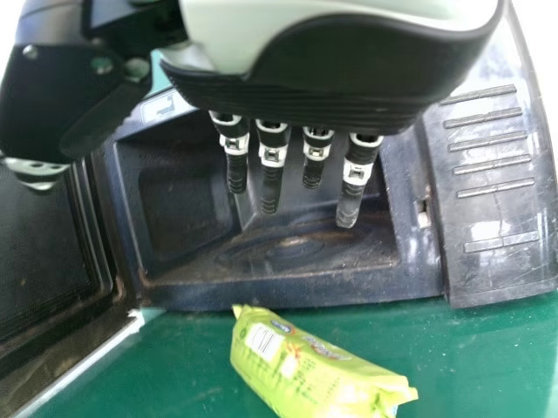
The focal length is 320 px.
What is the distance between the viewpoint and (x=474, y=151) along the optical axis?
0.21 m

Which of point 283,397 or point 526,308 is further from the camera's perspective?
point 526,308

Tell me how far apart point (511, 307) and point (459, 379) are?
3.73 inches

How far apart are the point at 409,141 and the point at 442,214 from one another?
6.9 cm

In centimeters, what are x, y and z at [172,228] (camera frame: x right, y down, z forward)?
(-17.6, 5.9, 45.1)

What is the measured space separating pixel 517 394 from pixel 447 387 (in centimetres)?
4.4

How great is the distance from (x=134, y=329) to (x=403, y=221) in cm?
31.8

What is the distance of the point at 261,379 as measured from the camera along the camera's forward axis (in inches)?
6.30

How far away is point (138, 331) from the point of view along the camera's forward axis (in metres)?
0.32

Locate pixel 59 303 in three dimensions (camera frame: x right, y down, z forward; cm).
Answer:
(-22.7, 11.3, 24.8)

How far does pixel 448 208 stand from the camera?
0.22 metres

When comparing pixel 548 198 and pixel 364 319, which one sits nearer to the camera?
pixel 548 198

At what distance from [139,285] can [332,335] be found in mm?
244

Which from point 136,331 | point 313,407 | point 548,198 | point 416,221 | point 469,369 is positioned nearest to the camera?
point 313,407

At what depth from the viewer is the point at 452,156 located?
0.22 m

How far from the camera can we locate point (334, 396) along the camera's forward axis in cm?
12.4

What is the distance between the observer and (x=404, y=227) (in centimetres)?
26.3

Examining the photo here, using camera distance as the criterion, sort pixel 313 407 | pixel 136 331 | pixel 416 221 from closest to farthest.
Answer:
1. pixel 313 407
2. pixel 416 221
3. pixel 136 331

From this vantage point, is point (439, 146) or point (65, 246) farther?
point (65, 246)

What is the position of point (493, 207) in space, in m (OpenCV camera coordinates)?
(0.150, 0.014, 0.206)

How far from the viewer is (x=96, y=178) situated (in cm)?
33.0

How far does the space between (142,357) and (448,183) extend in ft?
1.02

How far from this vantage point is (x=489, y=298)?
208 millimetres
